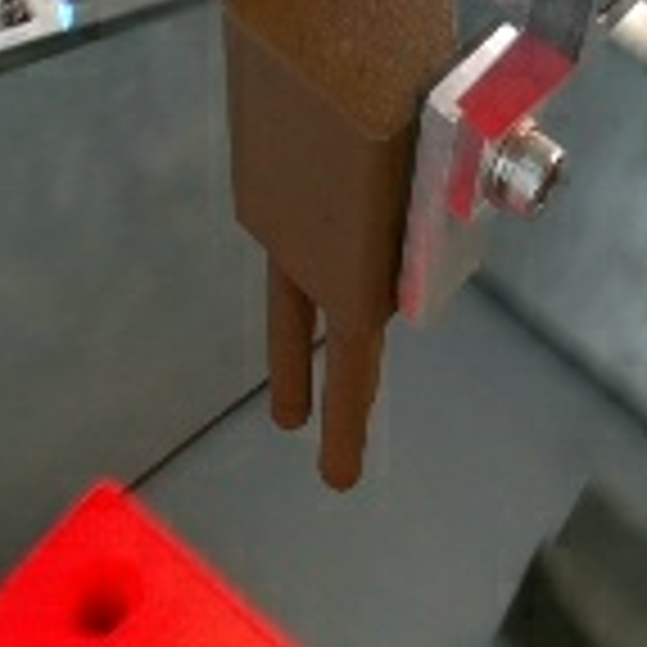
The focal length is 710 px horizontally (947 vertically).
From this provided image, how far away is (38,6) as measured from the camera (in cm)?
59.1

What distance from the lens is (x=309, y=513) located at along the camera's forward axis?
47.3 centimetres

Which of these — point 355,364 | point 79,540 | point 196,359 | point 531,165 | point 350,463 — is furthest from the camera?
point 196,359

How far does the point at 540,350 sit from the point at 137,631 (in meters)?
0.397

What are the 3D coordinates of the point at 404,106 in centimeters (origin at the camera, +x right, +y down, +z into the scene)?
(1.2, -2.5, 11.0)

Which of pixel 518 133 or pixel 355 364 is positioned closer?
pixel 518 133

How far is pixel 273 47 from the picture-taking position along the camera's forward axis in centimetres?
11.6

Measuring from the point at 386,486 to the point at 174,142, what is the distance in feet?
0.763

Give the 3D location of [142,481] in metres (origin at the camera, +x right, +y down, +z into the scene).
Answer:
(-0.119, 0.079, 0.463)

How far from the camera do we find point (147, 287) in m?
0.468

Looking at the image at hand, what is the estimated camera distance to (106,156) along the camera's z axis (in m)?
0.456

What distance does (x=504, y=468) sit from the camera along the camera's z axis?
52.8 centimetres

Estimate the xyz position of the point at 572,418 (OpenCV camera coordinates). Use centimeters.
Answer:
(19.9, 5.7, 57.1)

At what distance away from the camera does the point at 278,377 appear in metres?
0.176

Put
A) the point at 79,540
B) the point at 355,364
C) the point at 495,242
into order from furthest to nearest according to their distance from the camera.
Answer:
the point at 495,242
the point at 79,540
the point at 355,364

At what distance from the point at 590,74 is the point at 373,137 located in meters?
0.604

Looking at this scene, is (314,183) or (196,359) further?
(196,359)

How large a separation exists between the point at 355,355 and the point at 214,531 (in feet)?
1.070

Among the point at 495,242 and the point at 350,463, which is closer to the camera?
the point at 350,463

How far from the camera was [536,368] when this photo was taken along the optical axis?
60.0 cm

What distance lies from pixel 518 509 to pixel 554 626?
4.17 inches

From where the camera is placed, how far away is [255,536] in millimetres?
455

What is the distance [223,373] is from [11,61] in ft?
0.673
